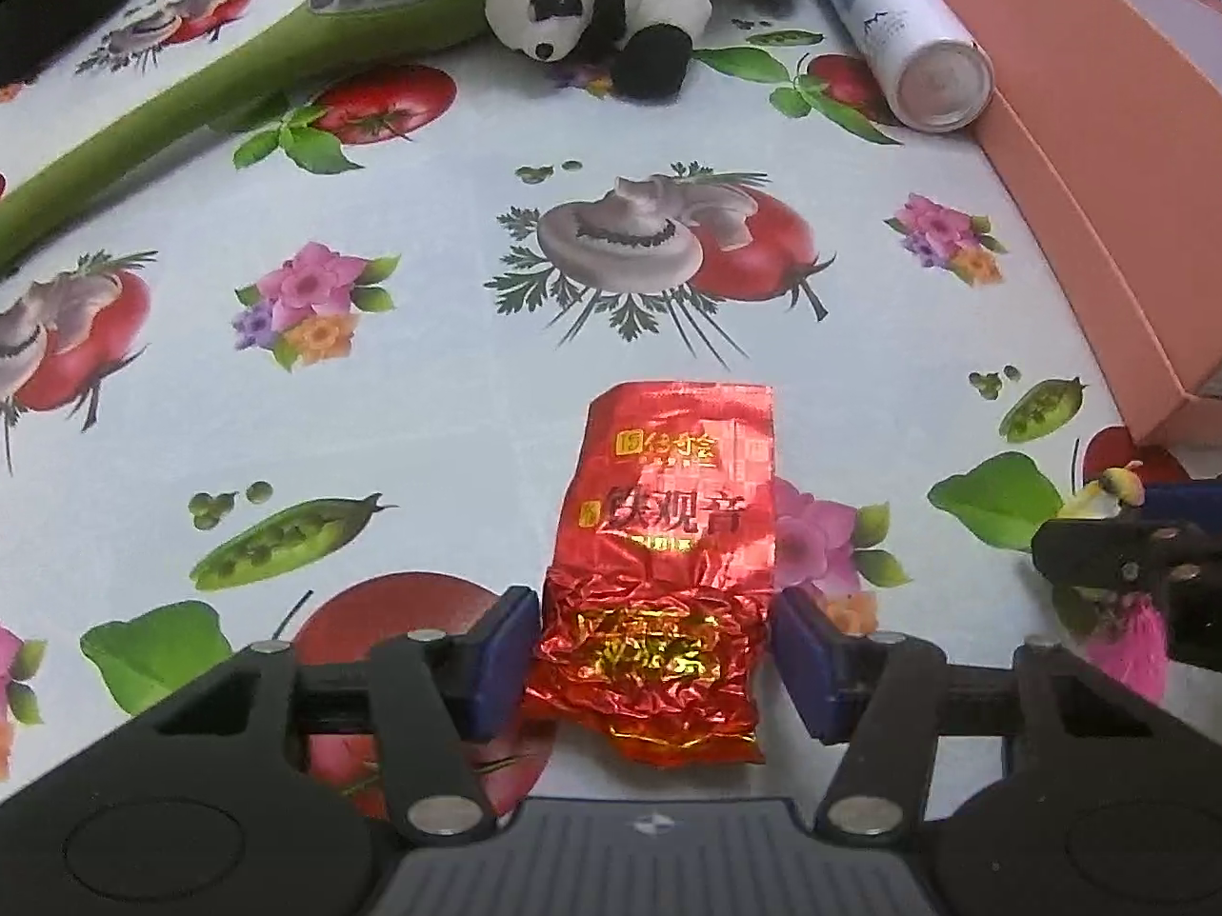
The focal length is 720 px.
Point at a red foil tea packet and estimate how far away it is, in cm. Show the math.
Location: (674, 545)
Opposite edges: (550, 564), (773, 580)
Span in pixels = sqrt((773 - 550)**2 + (580 - 564)**2) = 224 px
Real span ~ 5.1 cm
Depth = focal length * real span / span in pixels = 720 * 5.1 / 224 = 16.4 cm
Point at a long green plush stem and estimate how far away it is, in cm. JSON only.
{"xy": [135, 135], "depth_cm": 22.8}
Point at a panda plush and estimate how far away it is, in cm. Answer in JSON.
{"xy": [584, 6], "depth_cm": 27.6}
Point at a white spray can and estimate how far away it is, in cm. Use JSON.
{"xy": [906, 39], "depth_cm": 29.7}
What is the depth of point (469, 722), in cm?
10.0
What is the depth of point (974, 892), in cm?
4.7
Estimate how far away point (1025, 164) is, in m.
0.296
